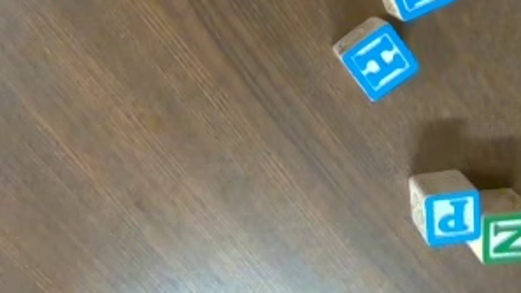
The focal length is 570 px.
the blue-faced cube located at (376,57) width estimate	29 millimeters
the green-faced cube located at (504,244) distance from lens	314 millimeters
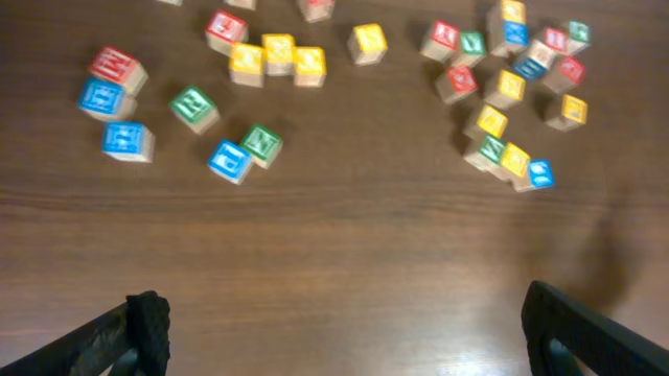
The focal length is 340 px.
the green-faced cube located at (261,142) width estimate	34 millimeters
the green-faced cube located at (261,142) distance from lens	337 millimeters
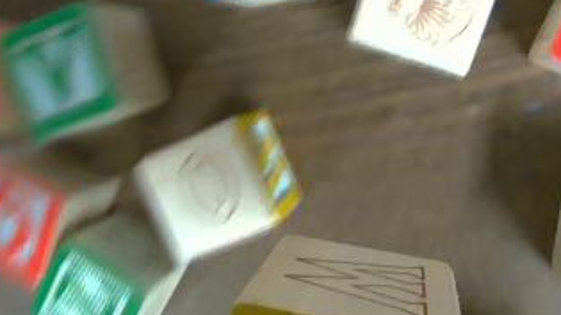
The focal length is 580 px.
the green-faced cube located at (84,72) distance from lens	155 millimeters
